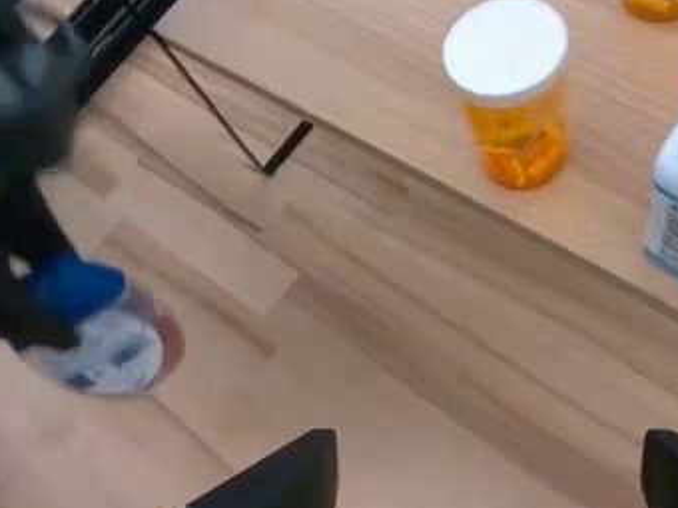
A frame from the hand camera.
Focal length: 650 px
Q1. Please indicate whether the white cap at (x=505, y=52) is to the right or left of the gripper jaws in the image.
A1. Right

Q2. Down or up — which way should the gripper shift in the frame to approach the white cap at (x=505, y=52)?
A2. Up

